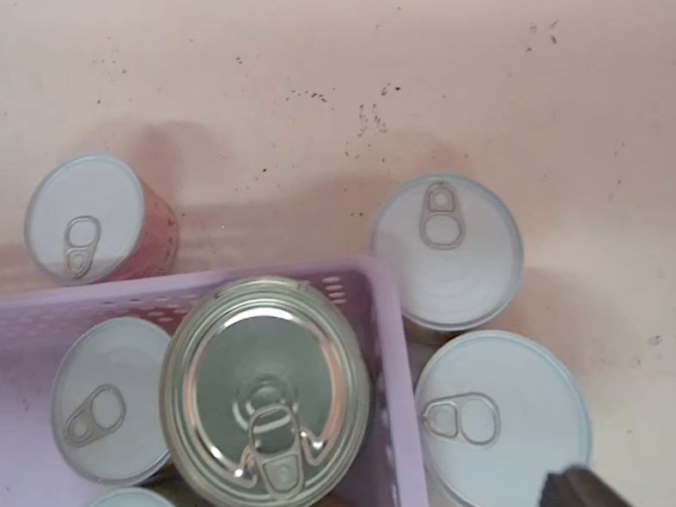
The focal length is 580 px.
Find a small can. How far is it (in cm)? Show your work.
Pixel: (265, 384)
Opposite edges: (161, 416), (369, 376)
Span in the image = sqrt((369 - 161)**2 + (416 - 376)**2) = 212 px
Actual span ~ 8.7 cm
Depth = focal length * actual span / span in the image = 580 * 8.7 / 212 = 23.8 cm
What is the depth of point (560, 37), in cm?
38.6
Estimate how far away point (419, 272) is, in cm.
28.9
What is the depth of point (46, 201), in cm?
34.8
